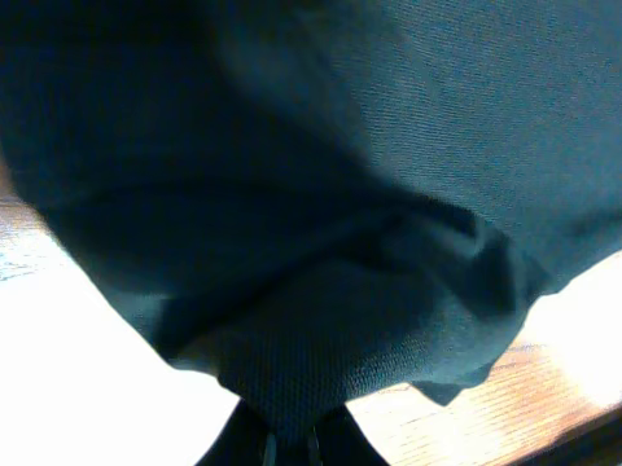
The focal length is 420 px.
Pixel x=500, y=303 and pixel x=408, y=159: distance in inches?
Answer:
3.7 inches
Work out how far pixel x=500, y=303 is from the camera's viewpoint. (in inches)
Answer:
It's about 7.4 inches away.
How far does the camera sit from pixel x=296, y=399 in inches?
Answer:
Maybe 3.0 inches.
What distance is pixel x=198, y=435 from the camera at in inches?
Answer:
It's about 5.8 inches away.
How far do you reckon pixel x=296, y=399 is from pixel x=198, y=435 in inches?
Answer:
Estimated: 3.5 inches.
